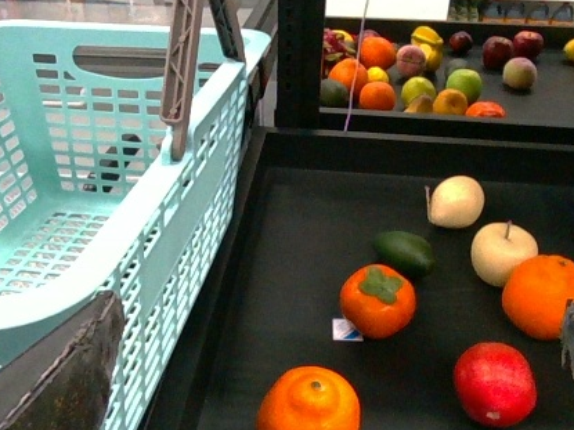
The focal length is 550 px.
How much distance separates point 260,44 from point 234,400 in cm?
34.6

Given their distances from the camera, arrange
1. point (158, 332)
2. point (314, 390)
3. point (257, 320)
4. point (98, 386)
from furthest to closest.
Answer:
point (257, 320) → point (314, 390) → point (158, 332) → point (98, 386)

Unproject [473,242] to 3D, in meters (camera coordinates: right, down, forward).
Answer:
(0.250, 0.037, 0.736)

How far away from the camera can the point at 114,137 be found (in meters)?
0.543

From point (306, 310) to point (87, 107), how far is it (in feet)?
1.114

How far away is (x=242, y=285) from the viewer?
0.706 metres

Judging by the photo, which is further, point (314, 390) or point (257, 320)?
point (257, 320)

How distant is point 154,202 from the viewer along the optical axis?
26.8 centimetres

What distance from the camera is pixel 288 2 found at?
2.865 ft

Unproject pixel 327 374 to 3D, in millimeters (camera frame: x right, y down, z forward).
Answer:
(36, 141, 495)

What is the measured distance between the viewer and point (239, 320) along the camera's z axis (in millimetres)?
654

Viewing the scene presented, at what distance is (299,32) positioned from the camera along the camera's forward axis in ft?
2.934

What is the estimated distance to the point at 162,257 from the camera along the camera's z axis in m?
0.322

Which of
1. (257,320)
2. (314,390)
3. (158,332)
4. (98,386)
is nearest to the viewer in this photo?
(98,386)

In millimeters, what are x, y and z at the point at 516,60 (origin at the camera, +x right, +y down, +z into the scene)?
(583, -393, 1376)

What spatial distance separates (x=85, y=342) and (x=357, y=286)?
1.860 ft

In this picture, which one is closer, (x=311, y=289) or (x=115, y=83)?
(x=115, y=83)

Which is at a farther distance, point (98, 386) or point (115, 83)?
point (115, 83)

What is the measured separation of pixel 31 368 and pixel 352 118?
3.190 ft

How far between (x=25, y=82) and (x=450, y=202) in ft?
1.907

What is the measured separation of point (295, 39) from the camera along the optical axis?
902 millimetres

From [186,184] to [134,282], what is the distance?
0.073 metres

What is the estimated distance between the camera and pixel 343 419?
47.2 centimetres
